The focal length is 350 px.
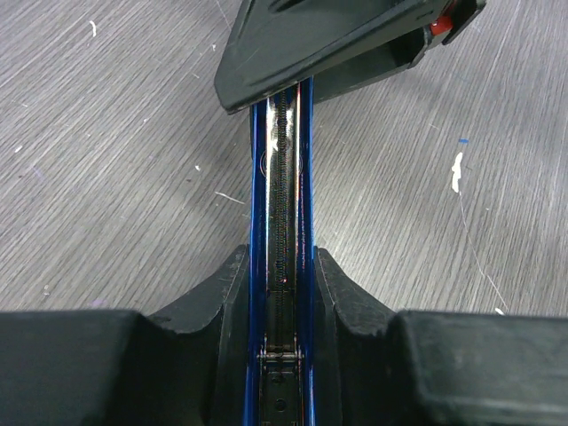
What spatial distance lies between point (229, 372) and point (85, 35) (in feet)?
0.72

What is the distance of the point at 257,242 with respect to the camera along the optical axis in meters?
0.13

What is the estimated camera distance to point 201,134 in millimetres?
199

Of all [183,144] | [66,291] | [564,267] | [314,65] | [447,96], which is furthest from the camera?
[447,96]

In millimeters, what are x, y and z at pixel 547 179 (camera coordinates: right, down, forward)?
(183, -24, 239)

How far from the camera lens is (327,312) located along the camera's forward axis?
8.1 cm

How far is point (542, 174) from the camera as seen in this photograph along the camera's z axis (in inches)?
9.45

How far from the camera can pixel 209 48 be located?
220 millimetres

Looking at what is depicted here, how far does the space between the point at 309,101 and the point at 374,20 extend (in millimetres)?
38

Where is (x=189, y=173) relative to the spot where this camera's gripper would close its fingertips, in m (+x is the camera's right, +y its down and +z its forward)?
(-0.050, -0.039, 0.041)

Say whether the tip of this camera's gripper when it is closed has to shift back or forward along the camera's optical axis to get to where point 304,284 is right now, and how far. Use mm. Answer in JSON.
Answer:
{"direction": "back", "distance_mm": 26}

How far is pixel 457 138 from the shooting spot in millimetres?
236

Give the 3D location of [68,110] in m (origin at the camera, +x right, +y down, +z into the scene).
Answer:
(-0.118, -0.057, 0.189)

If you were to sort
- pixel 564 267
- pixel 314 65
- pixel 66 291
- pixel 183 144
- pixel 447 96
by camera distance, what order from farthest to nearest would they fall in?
pixel 447 96 → pixel 564 267 → pixel 183 144 → pixel 66 291 → pixel 314 65

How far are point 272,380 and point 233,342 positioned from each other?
0.139ft

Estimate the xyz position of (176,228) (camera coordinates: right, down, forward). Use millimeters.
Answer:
(-56, 7, 179)

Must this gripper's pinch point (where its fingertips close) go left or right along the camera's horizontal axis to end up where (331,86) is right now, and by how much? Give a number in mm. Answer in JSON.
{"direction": "right", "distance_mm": 26}

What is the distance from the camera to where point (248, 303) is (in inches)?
4.66

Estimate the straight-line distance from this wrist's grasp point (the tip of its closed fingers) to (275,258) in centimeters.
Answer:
2.4

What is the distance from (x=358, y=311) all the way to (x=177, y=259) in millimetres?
118

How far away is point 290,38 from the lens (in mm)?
115

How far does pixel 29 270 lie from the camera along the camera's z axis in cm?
16.0

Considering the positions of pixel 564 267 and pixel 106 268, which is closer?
pixel 106 268

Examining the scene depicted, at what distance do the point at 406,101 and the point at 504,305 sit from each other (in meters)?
0.14

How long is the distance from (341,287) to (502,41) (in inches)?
11.41

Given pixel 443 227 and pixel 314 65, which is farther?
pixel 443 227

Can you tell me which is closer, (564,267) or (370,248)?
(370,248)
